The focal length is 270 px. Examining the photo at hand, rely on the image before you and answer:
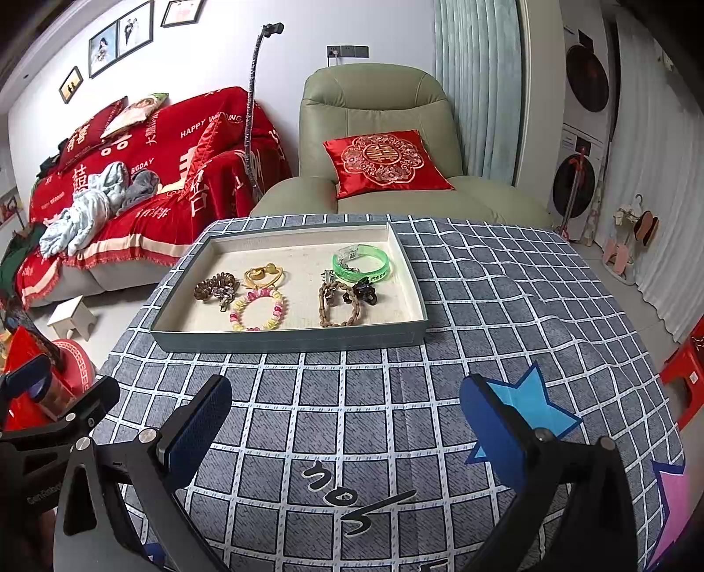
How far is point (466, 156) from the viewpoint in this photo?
112.9 cm

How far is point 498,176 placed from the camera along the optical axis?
985mm

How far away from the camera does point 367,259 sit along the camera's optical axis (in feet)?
1.22

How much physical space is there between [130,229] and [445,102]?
5.218 ft

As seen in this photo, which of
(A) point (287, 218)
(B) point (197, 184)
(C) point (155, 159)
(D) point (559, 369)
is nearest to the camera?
(D) point (559, 369)

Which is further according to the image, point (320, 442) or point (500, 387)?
point (500, 387)

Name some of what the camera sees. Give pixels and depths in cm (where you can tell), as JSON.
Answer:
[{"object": "brown coil hair tie", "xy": [214, 286]}, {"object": "table", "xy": [506, 308], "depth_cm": 29.1}, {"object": "black hair clip", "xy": [365, 294], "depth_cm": 29.9}, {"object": "braided brown bracelet", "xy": [339, 304]}, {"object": "shallow grey-green tray", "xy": [291, 341], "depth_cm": 24.4}, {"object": "pink-and-yellow bead bracelet", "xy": [258, 309]}]

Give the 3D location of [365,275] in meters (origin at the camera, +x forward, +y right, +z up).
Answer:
(0.320, 0.025, 0.030)

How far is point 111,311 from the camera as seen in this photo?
1.13 meters

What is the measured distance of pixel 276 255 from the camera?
15.20 inches

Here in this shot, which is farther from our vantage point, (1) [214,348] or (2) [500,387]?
(1) [214,348]

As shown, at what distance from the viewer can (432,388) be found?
221 millimetres

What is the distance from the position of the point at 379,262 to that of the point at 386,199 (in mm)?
503

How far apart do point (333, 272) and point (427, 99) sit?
1224 mm

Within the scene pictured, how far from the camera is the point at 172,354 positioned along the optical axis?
0.26 m

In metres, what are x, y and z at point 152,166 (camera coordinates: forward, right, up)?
(1.153, -1.130, 0.787)

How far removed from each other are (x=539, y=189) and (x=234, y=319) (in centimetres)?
141.1

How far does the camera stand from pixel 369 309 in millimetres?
297
